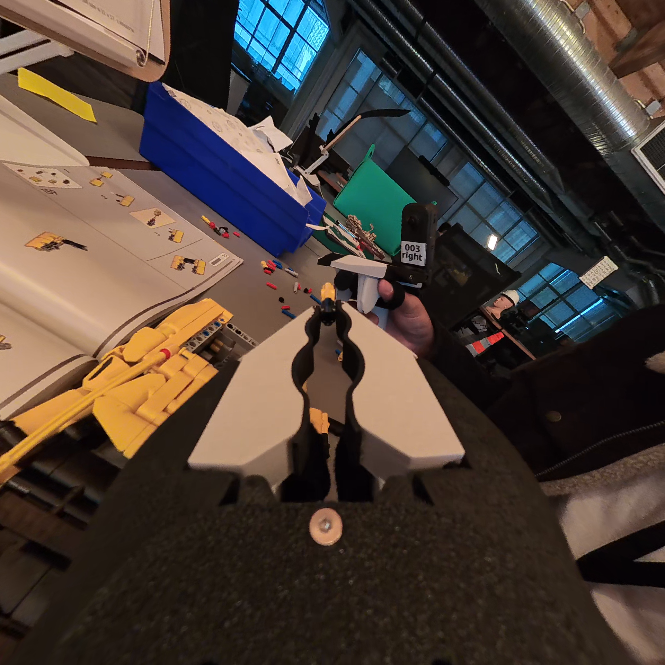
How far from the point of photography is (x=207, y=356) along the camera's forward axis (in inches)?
8.91

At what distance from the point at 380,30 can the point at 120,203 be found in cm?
652.4

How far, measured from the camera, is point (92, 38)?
226mm

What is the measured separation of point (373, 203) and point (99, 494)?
1418 mm

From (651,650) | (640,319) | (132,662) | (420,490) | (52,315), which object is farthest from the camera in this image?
(640,319)

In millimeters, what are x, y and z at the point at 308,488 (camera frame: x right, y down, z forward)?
(-19, 123, 220)

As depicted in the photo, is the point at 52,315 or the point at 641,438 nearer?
the point at 52,315

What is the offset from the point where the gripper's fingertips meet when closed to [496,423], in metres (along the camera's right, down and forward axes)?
(0.230, 0.143, 0.240)

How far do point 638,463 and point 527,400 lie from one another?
0.131 metres

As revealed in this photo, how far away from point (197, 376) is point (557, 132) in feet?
18.489

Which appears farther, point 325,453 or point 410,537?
point 325,453

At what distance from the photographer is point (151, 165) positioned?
1.448 ft

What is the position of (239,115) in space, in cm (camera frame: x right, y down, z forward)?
(-166.2, -387.0, 496.8)

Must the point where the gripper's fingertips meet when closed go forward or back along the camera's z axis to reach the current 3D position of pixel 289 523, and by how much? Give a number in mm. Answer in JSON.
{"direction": "back", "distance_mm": 103}

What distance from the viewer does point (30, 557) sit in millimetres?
93

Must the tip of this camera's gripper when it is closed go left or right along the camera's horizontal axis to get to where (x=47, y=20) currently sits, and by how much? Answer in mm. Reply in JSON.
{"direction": "left", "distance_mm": 205}

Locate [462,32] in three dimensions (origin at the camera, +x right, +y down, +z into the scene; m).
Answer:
(1.758, -4.062, 3.772)

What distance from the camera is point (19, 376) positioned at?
0.135 meters

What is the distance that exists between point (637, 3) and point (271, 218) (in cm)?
452.8

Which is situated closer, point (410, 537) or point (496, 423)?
point (410, 537)

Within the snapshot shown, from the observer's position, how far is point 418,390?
84 mm

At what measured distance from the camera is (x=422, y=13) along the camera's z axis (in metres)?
3.921

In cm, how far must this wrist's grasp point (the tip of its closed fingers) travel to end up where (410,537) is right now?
11.6

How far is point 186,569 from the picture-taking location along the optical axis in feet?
0.146

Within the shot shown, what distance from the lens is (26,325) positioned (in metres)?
0.155

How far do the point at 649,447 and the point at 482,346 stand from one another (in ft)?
7.164

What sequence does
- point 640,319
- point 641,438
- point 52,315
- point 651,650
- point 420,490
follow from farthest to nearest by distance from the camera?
point 640,319 → point 641,438 → point 651,650 → point 52,315 → point 420,490
